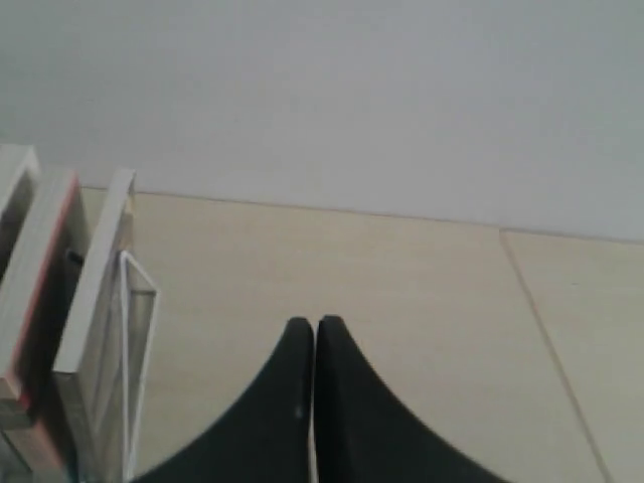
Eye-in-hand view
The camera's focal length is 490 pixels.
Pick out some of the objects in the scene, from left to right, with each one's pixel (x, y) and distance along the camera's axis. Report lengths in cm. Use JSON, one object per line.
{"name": "book", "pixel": [37, 286], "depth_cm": 27.2}
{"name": "book", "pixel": [88, 368], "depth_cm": 26.8}
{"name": "white wire bookend", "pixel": [139, 307], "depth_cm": 50.3}

